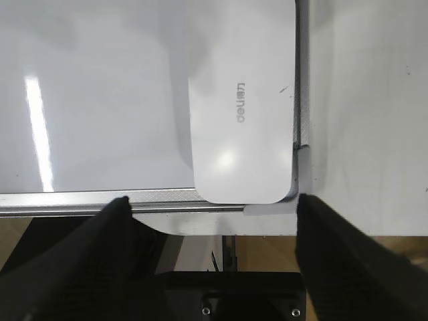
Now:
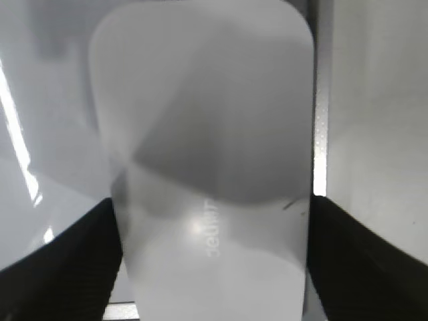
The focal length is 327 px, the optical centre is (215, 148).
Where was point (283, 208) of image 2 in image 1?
[279, 92]
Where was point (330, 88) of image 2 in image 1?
[312, 46]
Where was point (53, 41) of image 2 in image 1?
[158, 11]
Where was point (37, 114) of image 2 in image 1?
[142, 53]
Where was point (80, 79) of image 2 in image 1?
[169, 33]
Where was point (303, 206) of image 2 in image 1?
[291, 92]
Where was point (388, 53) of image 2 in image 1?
[345, 25]
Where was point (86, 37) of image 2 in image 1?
[176, 9]
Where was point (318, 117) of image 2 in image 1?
[305, 63]
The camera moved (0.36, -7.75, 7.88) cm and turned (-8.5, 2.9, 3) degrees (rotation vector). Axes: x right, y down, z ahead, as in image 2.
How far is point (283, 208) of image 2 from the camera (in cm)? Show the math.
In image 1: (279, 92)
Lens distortion: small
Corrected for the turn = (279, 92) rotated by (8.5, -2.9, -3) degrees = (260, 38)
Parallax in y = 38 - 208 = -170 px
Pixels from centre = 38 - 148 = -110 px
Depth = (focal length * move down - pixels from centre * move ahead) / parallax = (327 * (-7.75) - (-110) * 7.88) / (-170) = (-2534.25 - (-866.8)) / (-170) = -1667.45 / (-170) = 9.8 cm
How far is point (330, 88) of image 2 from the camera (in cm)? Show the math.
In image 1: (312, 46)
Lens distortion: small
Corrected for the turn = (312, 46) rotated by (8.5, -2.9, -3) degrees = (293, -13)
Parallax in y = -13 - 88 = -101 px
Pixels from centre = -13 - 148 = -161 px
Depth = (focal length * move down - pixels from centre * move ahead) / parallax = (327 * (-7.75) - (-161) * 7.88) / (-101) = (-2534.25 - (-1268.68)) / (-101) = -1265.57 / (-101) = 12.5 cm
